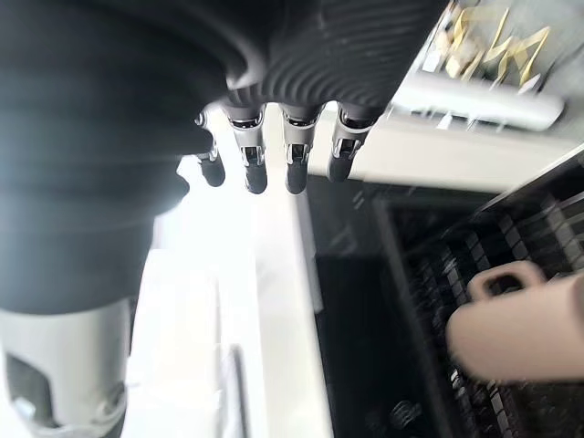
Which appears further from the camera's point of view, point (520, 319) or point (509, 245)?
point (509, 245)

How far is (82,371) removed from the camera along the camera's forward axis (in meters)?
0.062

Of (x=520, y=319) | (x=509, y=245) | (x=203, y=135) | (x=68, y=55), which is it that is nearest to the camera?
(x=68, y=55)

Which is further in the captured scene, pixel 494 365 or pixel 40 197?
pixel 494 365

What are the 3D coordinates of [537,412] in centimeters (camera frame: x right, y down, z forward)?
(26.0, 17.9, 28.5)

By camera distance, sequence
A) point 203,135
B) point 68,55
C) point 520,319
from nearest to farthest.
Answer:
point 68,55 < point 203,135 < point 520,319

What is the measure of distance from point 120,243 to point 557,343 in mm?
307

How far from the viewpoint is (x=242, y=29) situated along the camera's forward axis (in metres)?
0.057

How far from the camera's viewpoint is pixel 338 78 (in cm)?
8.1

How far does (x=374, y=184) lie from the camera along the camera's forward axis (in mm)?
324

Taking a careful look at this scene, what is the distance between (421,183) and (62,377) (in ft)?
1.222

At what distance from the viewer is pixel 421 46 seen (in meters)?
0.077

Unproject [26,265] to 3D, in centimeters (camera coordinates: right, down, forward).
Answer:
(-4.6, 0.6, 5.3)

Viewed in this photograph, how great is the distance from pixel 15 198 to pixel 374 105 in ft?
0.311

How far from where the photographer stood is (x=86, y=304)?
5.9cm

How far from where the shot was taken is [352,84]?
0.086 metres

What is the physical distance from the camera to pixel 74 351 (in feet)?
0.197

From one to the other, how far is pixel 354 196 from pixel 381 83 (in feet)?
0.739

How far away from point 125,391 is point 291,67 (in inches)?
3.70

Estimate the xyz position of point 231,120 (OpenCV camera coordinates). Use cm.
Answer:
(-1.8, -4.4, 11.3)

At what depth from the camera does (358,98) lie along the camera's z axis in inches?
3.26

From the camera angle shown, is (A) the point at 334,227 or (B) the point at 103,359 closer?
(B) the point at 103,359

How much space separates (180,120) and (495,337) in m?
0.322
